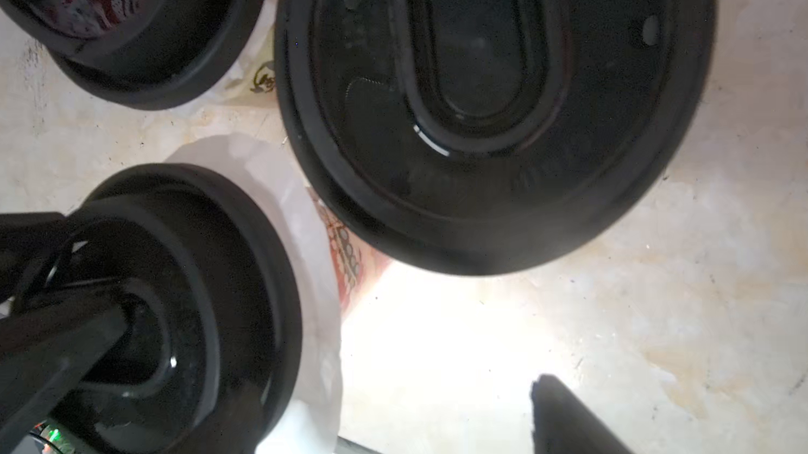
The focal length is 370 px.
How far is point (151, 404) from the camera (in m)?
0.101
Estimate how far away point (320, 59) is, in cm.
7.4
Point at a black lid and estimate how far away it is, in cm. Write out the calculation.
Position in the image: (492, 94)
Endpoints: (278, 78), (704, 78)
Size in pixels = 704 - 278 = 426 px
True size: about 8.0 cm
Depth = focal length * true size / size in pixels = 370 * 8.0 / 426 = 6.9 cm
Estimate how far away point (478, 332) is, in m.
0.261
